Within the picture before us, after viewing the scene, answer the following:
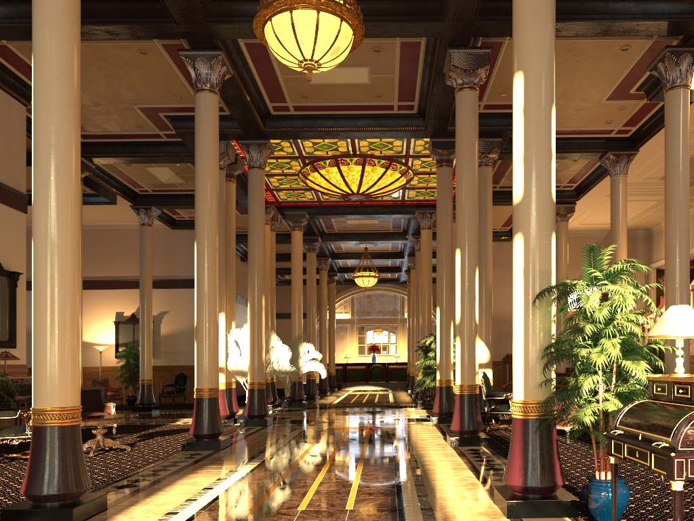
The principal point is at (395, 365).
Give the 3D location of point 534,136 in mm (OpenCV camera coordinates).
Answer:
(1111, -1850, 4752)

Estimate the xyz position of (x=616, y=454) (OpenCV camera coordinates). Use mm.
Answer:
(1415, 558, 3717)

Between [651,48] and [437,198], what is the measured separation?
4608 millimetres

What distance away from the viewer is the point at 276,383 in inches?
1343

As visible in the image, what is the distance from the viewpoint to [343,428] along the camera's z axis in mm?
11560

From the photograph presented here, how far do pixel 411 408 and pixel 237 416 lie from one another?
525cm

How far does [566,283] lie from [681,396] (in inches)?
56.5

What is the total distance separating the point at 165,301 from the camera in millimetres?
20537

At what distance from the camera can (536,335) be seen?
4748mm

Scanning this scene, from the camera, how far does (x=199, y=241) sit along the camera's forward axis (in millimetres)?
8785

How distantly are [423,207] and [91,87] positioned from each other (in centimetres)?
1003

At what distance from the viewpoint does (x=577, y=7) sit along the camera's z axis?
802cm

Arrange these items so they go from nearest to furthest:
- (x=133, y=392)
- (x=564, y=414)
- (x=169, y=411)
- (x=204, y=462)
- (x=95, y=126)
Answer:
1. (x=564, y=414)
2. (x=204, y=462)
3. (x=95, y=126)
4. (x=169, y=411)
5. (x=133, y=392)

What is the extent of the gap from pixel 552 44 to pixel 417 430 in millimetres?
7344

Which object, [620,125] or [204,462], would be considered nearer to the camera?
[204,462]

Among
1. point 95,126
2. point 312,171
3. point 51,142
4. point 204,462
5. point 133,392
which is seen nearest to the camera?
point 51,142

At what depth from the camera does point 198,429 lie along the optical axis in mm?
8717

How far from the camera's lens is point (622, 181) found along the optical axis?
43.1 feet

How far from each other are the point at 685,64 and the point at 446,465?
6.97 metres

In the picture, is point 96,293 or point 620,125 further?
point 96,293

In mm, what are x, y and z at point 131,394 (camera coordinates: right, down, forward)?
(-8761, 966, 19713)

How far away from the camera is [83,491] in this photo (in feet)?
15.9

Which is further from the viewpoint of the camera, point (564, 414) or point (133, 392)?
point (133, 392)
